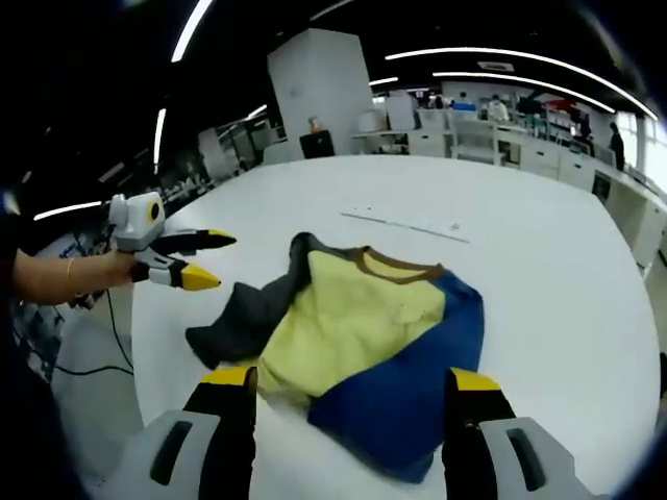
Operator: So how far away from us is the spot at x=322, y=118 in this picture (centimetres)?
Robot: 237.2 cm
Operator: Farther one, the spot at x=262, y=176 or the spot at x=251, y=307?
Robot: the spot at x=262, y=176
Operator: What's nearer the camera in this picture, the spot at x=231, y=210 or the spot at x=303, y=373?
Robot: the spot at x=303, y=373
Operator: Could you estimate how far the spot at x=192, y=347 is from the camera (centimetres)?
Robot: 24.7 cm
